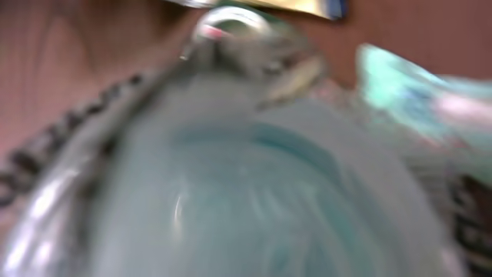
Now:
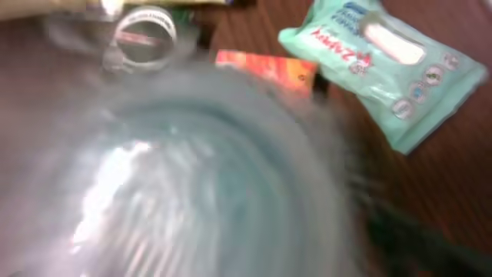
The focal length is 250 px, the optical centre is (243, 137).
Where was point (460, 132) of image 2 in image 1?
out of view
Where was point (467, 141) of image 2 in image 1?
out of view
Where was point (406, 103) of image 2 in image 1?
out of view
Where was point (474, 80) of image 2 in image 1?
out of view
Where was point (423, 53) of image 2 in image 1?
out of view
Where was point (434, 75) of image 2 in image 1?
out of view
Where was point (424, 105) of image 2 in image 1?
out of view
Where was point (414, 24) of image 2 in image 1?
out of view
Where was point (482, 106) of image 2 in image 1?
out of view
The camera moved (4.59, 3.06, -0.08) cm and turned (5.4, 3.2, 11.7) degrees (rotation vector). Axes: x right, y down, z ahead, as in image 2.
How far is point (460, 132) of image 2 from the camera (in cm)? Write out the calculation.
In image 1: out of view, so can't triangulate
Estimated depth ≈ 17.8 cm
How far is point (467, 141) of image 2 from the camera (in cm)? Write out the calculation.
In image 1: out of view, so can't triangulate
Estimated depth ≈ 17.7 cm
